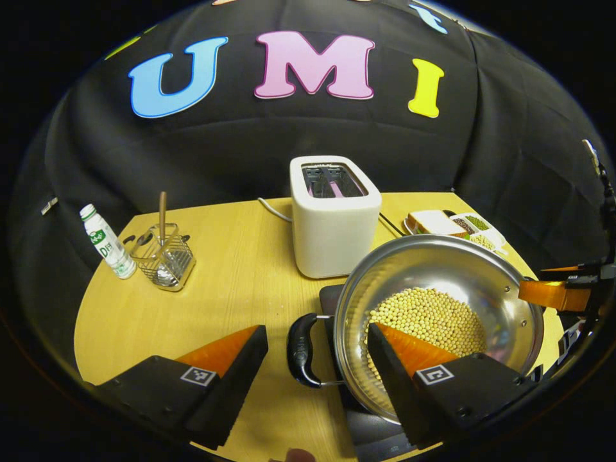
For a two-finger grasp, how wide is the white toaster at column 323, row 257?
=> 4.5 in.
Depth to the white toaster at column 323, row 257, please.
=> 12.3 in.
